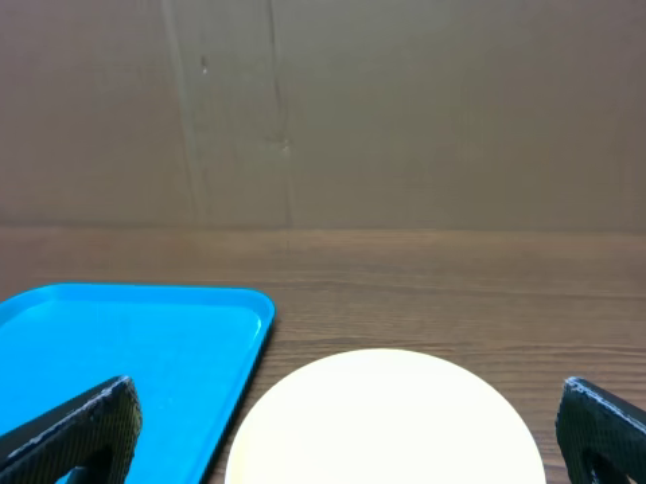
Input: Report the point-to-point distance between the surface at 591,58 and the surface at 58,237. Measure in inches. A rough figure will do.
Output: Close to 31 in.
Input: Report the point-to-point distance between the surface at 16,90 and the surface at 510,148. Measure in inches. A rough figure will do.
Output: Close to 28 in.
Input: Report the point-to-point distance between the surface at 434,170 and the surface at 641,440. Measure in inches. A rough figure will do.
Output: Close to 22 in.
